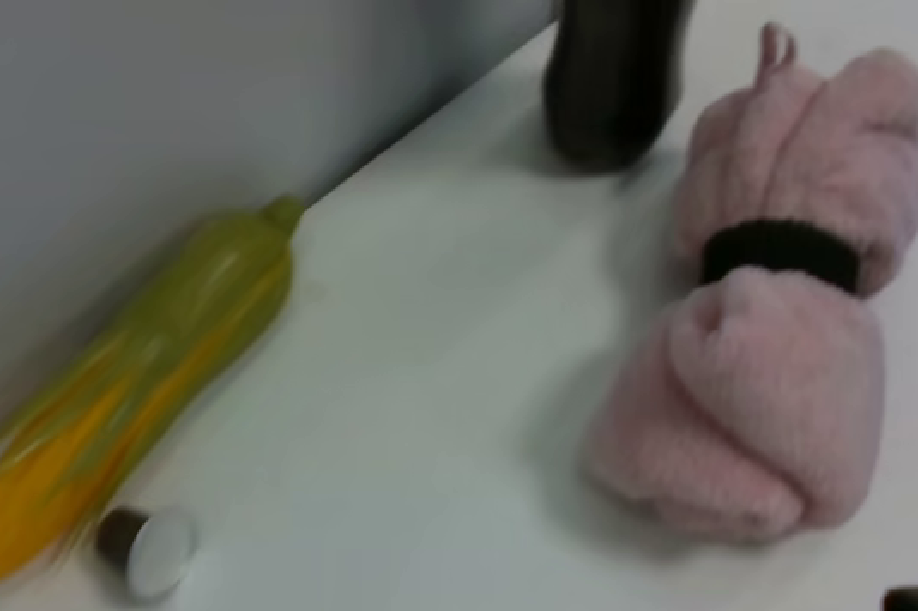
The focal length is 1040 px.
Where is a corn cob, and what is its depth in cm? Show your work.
Pixel: (134, 431)
Edge pixels: (86, 353), (168, 426)
Size in pixels = √((168 - 86)² + (426 - 353)²) = 110 px
Physical size ≈ 4.6 cm
Depth = focal length · physical size / size in pixels = 1040 · 4.6 / 110 = 43.5 cm
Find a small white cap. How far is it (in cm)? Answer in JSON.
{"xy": [146, 550], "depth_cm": 41.2}
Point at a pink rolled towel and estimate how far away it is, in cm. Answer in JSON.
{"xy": [769, 395], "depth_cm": 36.2}
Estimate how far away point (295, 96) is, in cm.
49.3
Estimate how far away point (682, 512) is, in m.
0.391
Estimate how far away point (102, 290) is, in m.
0.476
